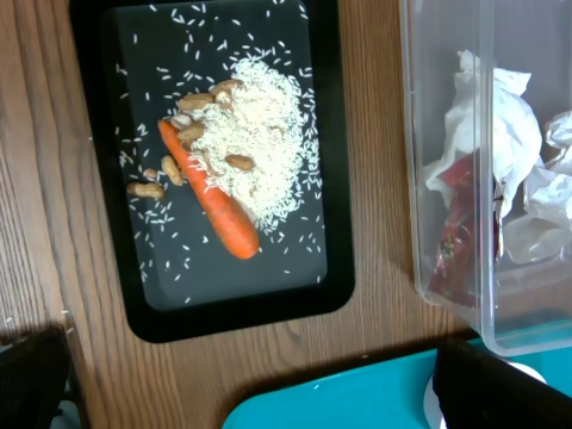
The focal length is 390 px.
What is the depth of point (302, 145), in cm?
32.9
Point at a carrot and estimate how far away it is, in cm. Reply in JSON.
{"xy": [234, 228], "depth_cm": 31.1}
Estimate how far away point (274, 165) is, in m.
0.323
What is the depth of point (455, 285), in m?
0.324
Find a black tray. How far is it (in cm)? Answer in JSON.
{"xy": [231, 293], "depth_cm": 34.5}
